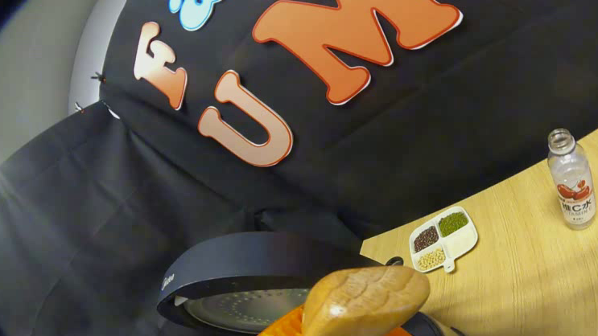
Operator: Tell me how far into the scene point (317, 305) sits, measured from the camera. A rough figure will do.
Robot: 81 mm.
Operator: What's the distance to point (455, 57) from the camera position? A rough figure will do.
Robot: 397 mm.
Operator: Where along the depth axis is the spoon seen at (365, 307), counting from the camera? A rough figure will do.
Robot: 72 mm.
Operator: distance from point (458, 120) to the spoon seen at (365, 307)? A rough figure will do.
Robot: 546 mm.
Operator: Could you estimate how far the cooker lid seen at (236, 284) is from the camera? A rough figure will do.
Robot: 136 mm.
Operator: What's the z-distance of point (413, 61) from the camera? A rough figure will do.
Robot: 441 mm.
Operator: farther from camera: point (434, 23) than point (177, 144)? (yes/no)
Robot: No.
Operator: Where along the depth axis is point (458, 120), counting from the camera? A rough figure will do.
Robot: 478 mm.
